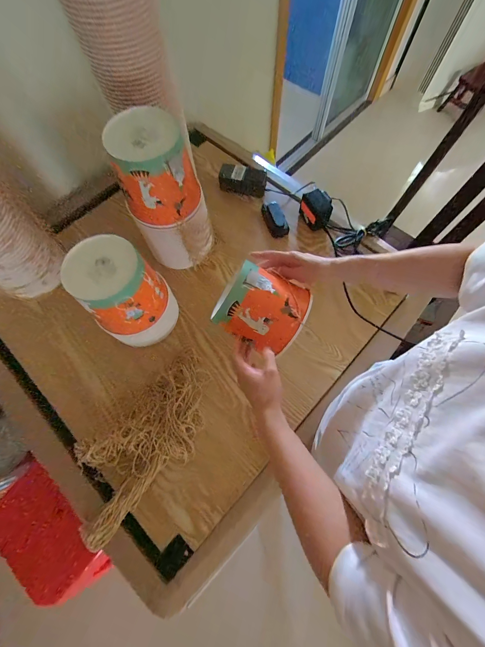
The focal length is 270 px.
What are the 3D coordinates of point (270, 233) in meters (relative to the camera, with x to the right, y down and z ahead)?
(0.076, -0.244, 0.726)

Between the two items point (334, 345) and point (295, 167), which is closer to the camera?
point (334, 345)

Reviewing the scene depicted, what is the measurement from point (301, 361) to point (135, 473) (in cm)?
40.2

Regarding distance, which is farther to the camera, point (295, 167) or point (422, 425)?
point (295, 167)

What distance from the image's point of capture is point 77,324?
629mm

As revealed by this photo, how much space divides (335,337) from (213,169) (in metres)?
0.630

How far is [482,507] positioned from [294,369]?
41.7cm

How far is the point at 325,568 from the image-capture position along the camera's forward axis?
307 millimetres

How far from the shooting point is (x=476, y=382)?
9.25 inches

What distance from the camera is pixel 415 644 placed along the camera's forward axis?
188 millimetres

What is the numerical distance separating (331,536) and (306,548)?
0.111 ft

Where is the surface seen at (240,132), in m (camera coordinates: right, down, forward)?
(-0.009, -0.923, 1.286)

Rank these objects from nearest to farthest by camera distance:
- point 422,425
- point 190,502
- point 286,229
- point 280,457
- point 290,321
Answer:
point 422,425, point 280,457, point 290,321, point 190,502, point 286,229

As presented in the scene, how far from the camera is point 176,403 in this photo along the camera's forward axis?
546 mm

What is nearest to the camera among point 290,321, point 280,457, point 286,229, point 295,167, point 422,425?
point 422,425

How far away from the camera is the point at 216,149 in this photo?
0.841 m

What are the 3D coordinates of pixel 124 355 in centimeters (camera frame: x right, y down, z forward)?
(-27.2, 7.4, 61.5)

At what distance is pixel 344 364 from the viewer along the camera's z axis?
1.979 feet

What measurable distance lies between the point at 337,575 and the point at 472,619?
0.505 feet

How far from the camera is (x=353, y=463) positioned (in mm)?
338

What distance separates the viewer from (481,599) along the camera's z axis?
161mm

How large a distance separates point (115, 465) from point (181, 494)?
0.138 metres
